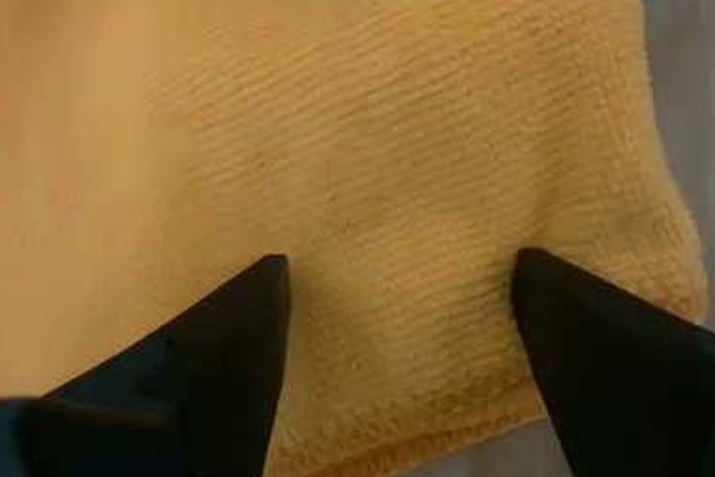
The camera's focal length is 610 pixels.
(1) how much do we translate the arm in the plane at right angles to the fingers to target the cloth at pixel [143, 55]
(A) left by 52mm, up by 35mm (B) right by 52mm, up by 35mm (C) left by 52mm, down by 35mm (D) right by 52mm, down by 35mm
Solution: (A) left by 52mm, up by 35mm
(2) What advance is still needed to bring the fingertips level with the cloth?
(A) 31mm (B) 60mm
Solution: (A) 31mm
